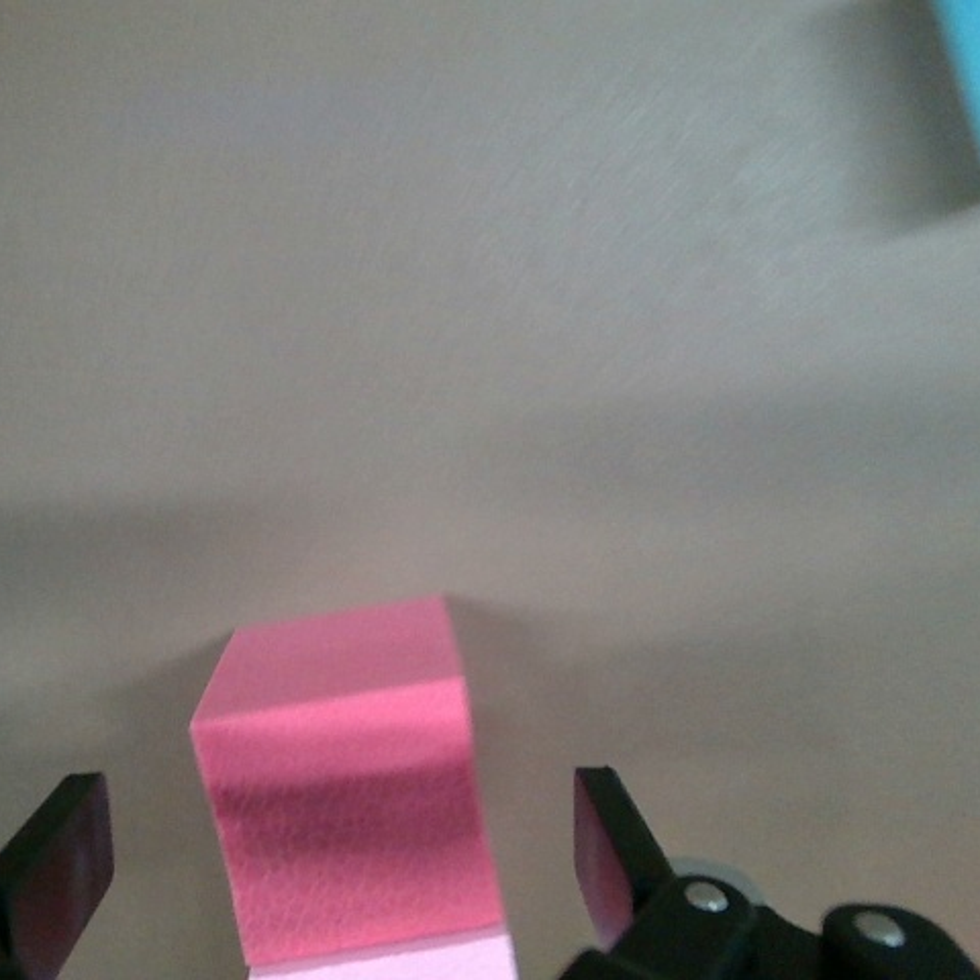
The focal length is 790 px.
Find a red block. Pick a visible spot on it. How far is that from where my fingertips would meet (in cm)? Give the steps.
Where the fingertips would meet: pixel (344, 781), depth ≈ 16.4 cm
Red block: pixel (341, 805), depth ≈ 15.7 cm
Ahead = object depth − fingertip depth = 15.7 − 16.4 = -0.7 cm
Right of the fingertips ≈ 0.0 cm
Down from the fingertips ≈ 0.3 cm
Distance = √(ahead² + right² + down²) = √((-0.7)² + 0.0² + 0.3²) = 0.8 cm
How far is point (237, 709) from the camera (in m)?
0.158
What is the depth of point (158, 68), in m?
0.198
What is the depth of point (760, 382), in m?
0.215
